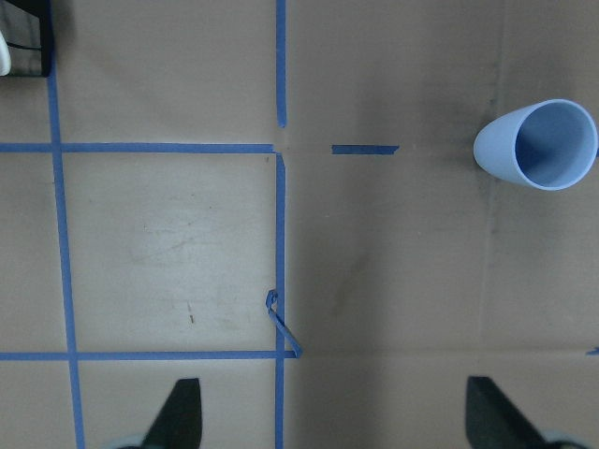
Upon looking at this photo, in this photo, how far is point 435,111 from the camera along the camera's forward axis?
47.2cm

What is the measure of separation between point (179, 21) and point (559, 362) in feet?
1.925

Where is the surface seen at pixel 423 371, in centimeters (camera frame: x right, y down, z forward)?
(14.5, 17.9, 52.3)

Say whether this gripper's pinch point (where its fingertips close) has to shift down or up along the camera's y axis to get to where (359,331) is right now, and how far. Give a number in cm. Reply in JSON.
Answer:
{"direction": "down", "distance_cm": 6.9}

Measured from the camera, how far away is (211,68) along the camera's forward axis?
1.495ft

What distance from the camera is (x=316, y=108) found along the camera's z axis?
0.467 meters

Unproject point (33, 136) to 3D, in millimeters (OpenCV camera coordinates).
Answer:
(-288, -94, 459)

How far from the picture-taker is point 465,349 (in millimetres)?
520

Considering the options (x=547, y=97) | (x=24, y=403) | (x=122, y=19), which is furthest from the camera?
(x=24, y=403)

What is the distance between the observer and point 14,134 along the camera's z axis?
458 millimetres

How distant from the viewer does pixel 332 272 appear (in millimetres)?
498

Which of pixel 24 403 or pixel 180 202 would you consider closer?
pixel 180 202

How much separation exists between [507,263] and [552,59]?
230 mm

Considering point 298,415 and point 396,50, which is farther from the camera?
point 298,415

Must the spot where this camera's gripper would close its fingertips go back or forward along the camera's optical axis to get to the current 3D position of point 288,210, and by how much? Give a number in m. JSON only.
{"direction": "forward", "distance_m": 0.323}

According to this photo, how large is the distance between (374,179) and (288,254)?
0.423ft

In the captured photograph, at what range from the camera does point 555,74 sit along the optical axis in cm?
47.1

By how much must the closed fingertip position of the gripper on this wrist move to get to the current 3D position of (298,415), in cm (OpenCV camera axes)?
(-1.9, 17.5, 36.6)

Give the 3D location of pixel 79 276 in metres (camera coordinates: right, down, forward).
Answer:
(-0.253, 0.059, 0.487)

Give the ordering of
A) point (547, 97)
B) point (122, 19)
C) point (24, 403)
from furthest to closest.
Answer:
point (24, 403) > point (547, 97) > point (122, 19)

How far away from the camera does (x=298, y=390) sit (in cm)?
52.1

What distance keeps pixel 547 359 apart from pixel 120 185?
54.1 cm

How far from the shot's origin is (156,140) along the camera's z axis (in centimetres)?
46.6

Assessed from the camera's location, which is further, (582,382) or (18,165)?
(582,382)

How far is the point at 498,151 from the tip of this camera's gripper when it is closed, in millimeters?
324

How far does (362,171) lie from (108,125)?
27.8cm

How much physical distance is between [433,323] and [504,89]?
0.275 m
